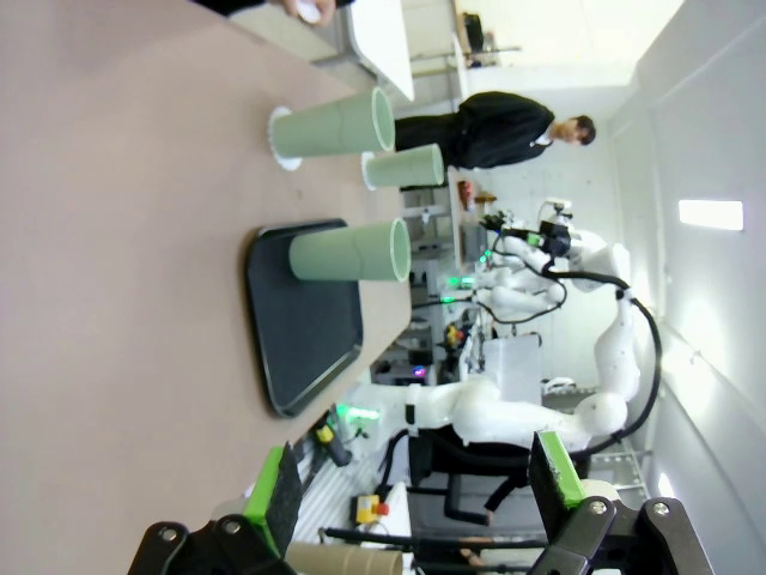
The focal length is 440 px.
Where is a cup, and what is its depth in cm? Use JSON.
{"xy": [374, 250], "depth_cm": 56.8}
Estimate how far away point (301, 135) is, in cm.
56.9
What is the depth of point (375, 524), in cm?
112.7
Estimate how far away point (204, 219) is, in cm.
45.2
